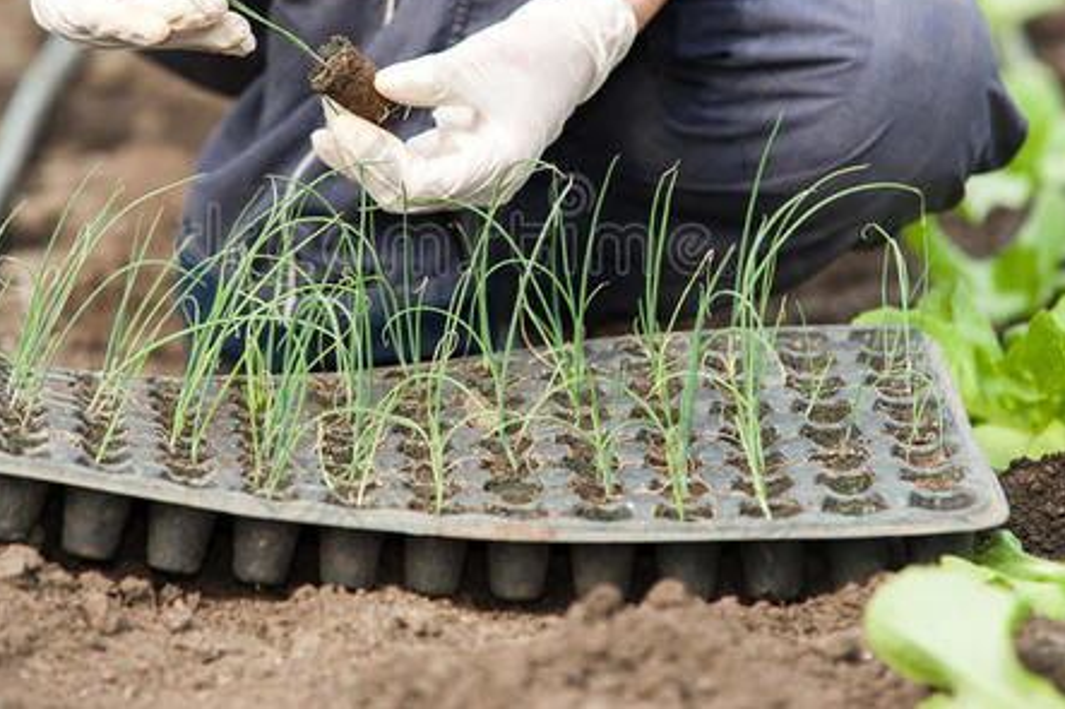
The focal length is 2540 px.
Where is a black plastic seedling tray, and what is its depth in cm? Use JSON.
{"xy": [811, 404], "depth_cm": 130.4}
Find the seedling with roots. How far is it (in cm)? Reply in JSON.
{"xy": [325, 61], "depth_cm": 127.1}
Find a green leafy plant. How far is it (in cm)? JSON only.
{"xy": [1056, 361], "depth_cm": 136.3}
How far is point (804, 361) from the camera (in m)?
1.362
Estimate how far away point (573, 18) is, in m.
1.317
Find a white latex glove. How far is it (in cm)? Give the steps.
Pixel: (484, 104)
Opposite edges: (359, 183), (631, 8)
Apparent span = √((631 − 359)² + (183 − 8)²) = 323 px
Real span ≈ 16.7 cm
Depth = focal length × real span / apparent span = 2540 × 16.7 / 323 = 131.3 cm
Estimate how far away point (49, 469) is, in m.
1.206
